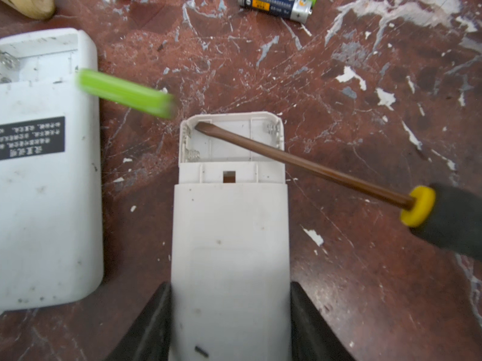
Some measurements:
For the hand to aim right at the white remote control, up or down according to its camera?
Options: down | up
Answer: up
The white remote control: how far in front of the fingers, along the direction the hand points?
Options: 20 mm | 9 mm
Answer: 9 mm
